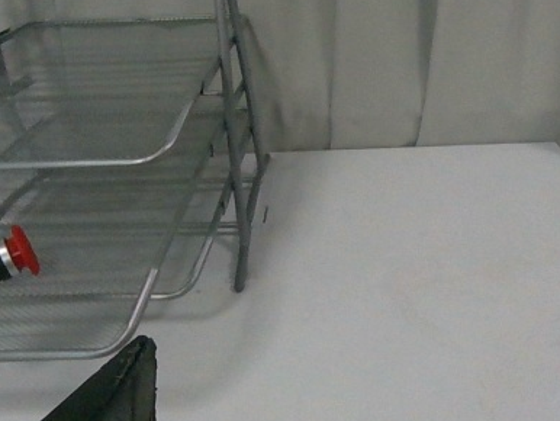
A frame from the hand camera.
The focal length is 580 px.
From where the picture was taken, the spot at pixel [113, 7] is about 64 centimetres away.
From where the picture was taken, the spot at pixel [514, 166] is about 67 centimetres away.
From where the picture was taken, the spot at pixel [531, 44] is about 65 centimetres away.
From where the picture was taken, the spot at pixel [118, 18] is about 64 centimetres away.
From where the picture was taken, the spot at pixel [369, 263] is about 54 centimetres away.
